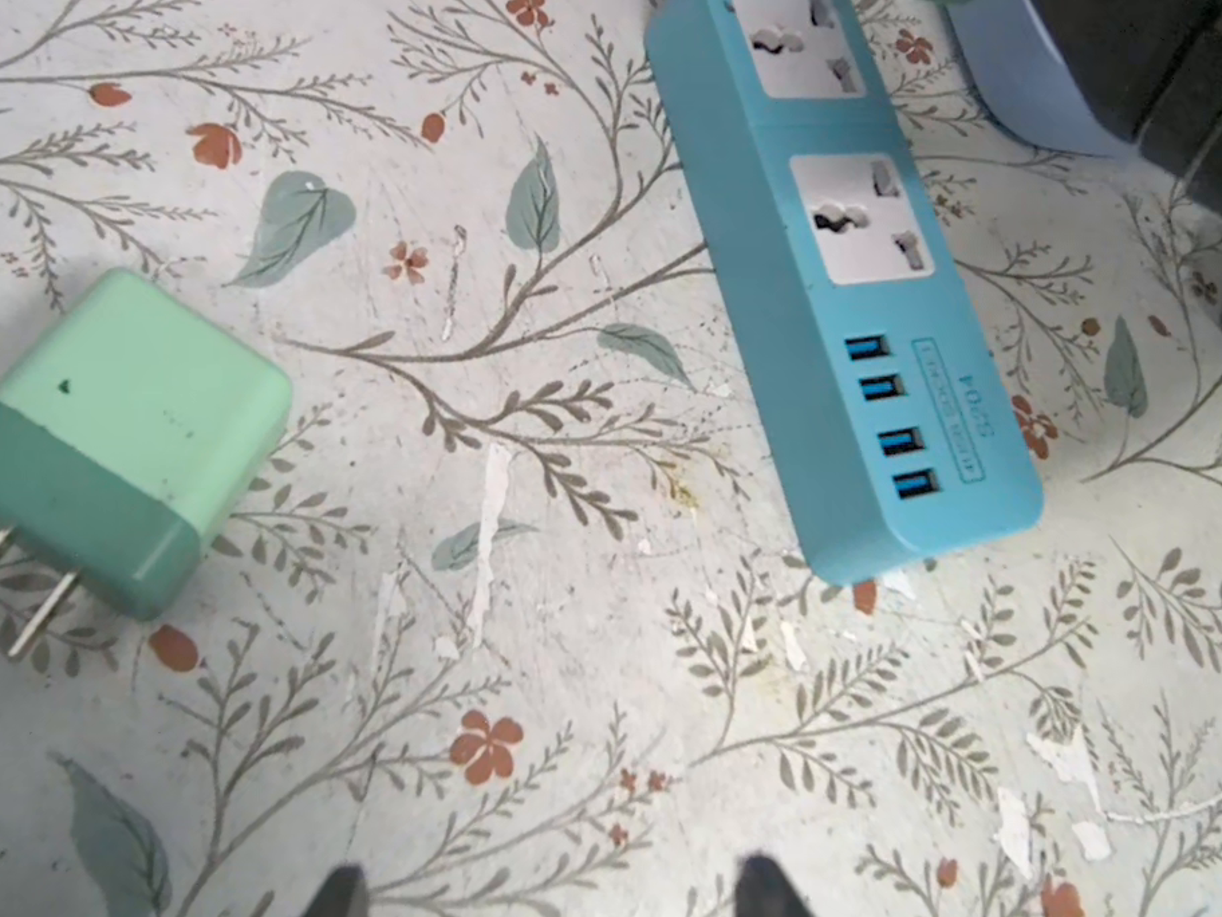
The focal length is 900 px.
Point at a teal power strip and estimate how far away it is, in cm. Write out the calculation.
Pixel: (834, 259)
Opposite edges: (719, 285), (933, 214)
Apparent span = √((933 - 719)² + (285 - 214)²) = 225 px
Physical span ≈ 5.7 cm
Depth = focal length × physical span / apparent span = 900 × 5.7 / 225 = 22.8 cm
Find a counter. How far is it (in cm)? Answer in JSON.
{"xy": [519, 708], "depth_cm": 18.6}
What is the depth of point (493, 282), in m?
0.219
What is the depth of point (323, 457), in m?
0.190
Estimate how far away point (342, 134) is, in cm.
21.9
